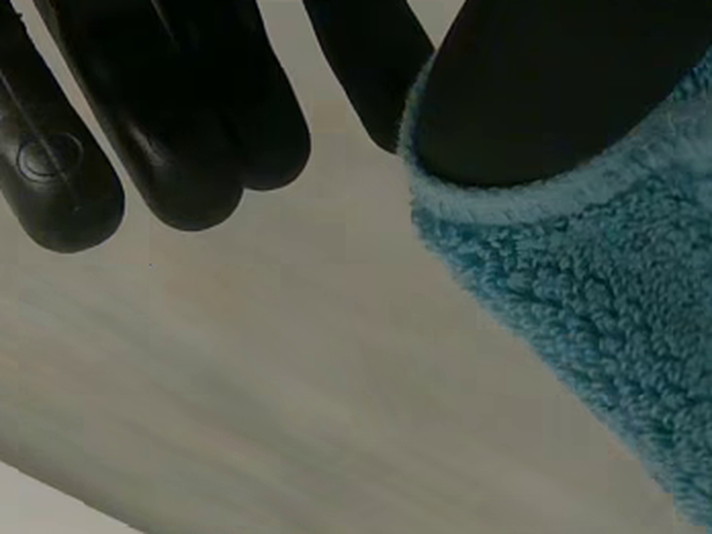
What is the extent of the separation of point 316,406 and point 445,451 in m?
0.096

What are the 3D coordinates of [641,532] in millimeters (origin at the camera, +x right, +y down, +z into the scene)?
(197, 185, 583)

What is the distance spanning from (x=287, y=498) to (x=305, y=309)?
0.135 m

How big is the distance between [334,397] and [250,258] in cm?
11.5

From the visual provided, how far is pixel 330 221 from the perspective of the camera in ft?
1.860

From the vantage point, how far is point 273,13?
0.559 meters

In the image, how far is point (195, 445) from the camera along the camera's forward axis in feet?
1.879

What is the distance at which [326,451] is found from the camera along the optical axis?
575mm

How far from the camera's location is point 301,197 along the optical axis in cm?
56.6

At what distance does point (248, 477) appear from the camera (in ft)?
1.885

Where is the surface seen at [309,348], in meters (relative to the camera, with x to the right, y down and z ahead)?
(-0.034, 0.058, 0.571)

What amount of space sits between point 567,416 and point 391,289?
0.151 meters

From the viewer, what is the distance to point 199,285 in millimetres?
567

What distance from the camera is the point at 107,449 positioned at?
0.571 metres

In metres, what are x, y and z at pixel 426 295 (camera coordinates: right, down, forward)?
(0.048, 0.020, 0.571)

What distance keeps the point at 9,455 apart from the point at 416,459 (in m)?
0.294

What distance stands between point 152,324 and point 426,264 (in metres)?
0.199

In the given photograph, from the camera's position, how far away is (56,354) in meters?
0.567
